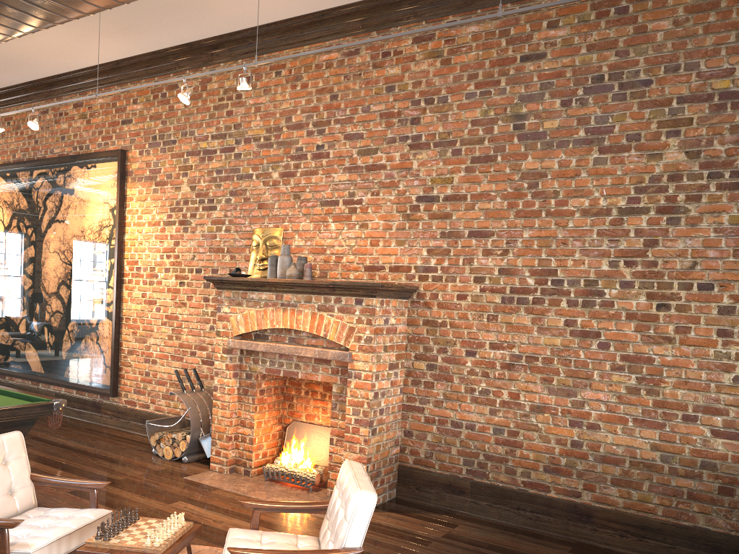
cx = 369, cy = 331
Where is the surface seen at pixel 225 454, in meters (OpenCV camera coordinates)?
(-1.38, 1.18, 6.15)

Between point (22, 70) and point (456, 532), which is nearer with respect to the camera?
point (456, 532)

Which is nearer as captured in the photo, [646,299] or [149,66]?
[646,299]

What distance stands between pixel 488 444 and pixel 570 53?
3137 mm

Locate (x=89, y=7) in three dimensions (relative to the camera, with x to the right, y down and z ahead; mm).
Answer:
(-1952, -2257, 4456)

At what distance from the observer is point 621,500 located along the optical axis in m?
4.74

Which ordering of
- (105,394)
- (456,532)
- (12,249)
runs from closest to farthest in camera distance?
(456,532), (105,394), (12,249)

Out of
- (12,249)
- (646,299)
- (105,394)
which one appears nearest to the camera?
(646,299)

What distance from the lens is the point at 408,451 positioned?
5695mm

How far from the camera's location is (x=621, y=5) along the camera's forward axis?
15.4 feet

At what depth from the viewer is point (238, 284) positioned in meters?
5.98

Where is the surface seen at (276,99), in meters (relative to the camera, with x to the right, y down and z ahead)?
(-0.94, -2.34, 6.46)

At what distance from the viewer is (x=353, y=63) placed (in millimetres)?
5951

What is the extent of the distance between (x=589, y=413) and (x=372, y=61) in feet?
11.9

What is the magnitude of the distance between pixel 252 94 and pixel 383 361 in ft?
10.7

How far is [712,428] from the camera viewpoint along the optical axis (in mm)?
4413

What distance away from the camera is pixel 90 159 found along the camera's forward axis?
316 inches

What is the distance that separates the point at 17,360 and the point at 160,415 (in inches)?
118

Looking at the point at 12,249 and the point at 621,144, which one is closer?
the point at 621,144

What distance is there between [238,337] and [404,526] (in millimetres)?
2404

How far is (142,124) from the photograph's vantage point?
756 centimetres

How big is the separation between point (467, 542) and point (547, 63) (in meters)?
3.73

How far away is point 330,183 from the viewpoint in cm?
612
